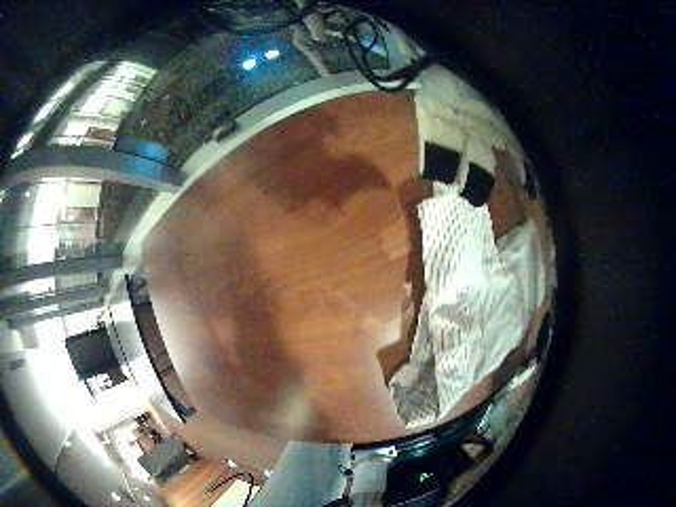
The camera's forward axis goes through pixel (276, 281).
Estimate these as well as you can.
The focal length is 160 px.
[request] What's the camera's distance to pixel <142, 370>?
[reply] About 25.7 inches
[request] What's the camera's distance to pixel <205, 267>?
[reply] About 11.1 inches
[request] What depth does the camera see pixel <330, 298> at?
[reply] About 7.8 inches
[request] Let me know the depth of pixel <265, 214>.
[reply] About 8.7 inches
